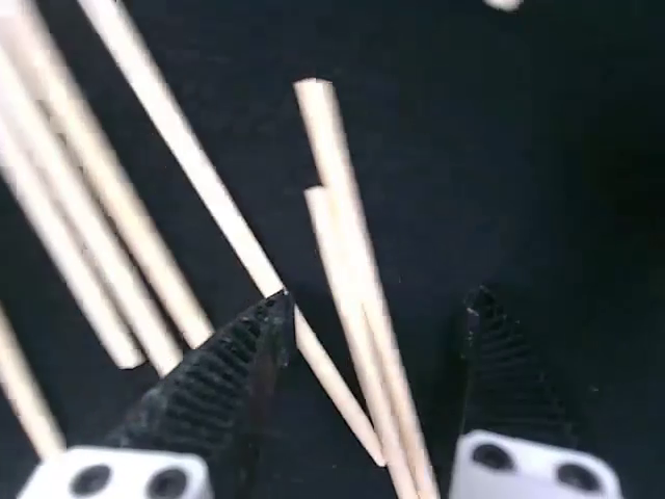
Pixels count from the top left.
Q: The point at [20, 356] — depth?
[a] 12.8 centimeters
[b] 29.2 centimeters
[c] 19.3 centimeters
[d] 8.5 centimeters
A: [a] 12.8 centimeters
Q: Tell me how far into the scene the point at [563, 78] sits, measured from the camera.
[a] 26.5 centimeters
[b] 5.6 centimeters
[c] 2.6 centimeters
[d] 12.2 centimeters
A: [d] 12.2 centimeters
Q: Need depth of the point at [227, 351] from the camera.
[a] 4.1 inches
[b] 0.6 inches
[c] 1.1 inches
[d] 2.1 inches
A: [a] 4.1 inches
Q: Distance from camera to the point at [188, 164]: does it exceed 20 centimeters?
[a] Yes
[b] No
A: [b] No
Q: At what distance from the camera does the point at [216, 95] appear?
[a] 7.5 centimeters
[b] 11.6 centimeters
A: [b] 11.6 centimeters
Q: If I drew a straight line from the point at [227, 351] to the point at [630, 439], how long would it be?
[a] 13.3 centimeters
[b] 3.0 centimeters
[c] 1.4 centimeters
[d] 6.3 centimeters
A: [a] 13.3 centimeters
